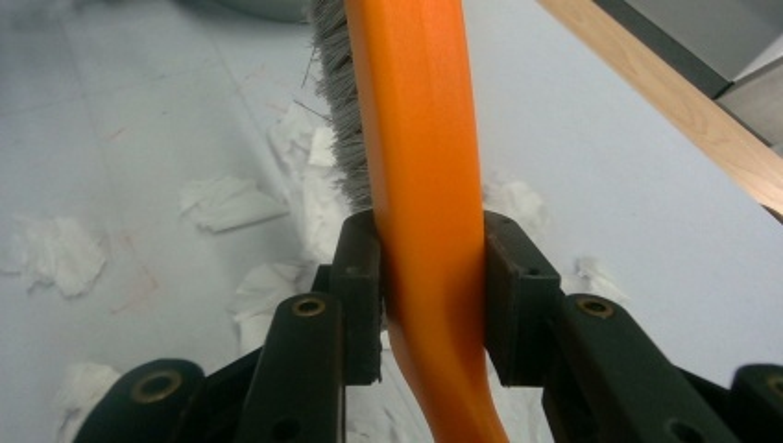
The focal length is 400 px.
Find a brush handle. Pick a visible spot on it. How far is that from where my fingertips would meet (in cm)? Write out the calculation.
Where the fingertips would meet: at (422, 244), depth ≈ 11.2 cm
Brush handle: at (420, 167), depth ≈ 8.2 cm
Ahead = object depth − fingertip depth = 8.2 − 11.2 = -3.0 cm
Right of the fingertips ≈ -0.3 cm
Down from the fingertips ≈ -1.8 cm
Distance = √(ahead² + right² + down²) = √((-3.0)² + (-0.3)² + (-1.8)²) = 3.5 cm
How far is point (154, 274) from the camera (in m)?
0.210
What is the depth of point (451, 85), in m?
0.080
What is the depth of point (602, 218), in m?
0.267
